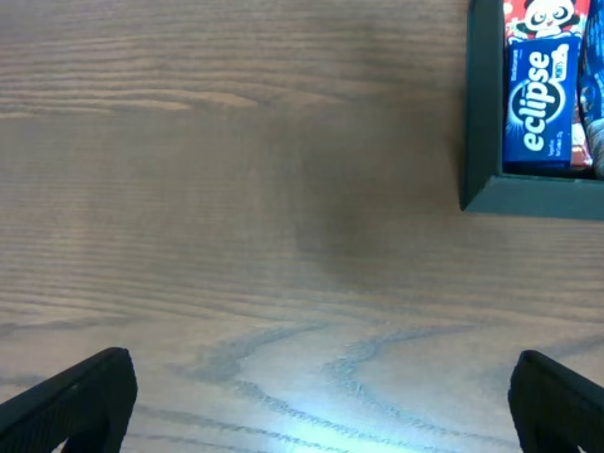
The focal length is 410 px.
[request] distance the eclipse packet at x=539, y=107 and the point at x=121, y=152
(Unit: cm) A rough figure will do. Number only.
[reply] 33
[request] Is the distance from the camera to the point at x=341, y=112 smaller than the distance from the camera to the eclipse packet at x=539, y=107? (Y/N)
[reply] N
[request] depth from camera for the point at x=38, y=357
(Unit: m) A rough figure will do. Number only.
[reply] 0.34
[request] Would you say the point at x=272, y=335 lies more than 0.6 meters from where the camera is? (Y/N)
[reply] N
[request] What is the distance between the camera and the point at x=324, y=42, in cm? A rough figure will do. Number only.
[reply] 36
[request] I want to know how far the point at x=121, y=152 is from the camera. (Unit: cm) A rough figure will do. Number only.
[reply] 37
